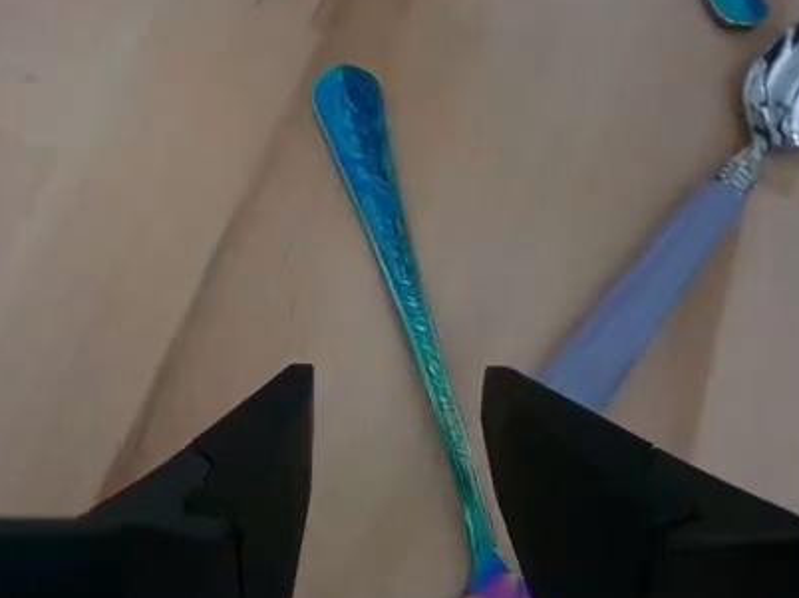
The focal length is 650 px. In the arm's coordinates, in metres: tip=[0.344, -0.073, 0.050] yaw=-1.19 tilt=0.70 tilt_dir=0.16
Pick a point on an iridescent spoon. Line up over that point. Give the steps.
Iridescent spoon: at (368, 155)
Going straight down, the gripper lands at: (351, 434)
Gap right in the picture ≈ 0.004 m
Gap up in the picture ≈ 0.074 m
Picture right, in the arm's axes = (cos(yaw), sin(yaw)) = (cos(-1.19), sin(-1.19)) = (0.372, -0.928)
Picture up, in the arm's axes = (-sin(yaw), cos(yaw)) = (0.928, 0.372)
Move = gap right × picture right + gap up × picture up = 0.004 × (0.372, -0.928) + 0.074 × (0.928, 0.372) = (0.070, 0.024) m
Target = tip + move = (0.344, -0.073) + (0.070, 0.024) = (0.414, -0.049) m
Distance to move = √(0.070² + 0.024²) = 0.074 m
Already lined up (within 0.02 m)? 0.074 ≥ 0.02, so no
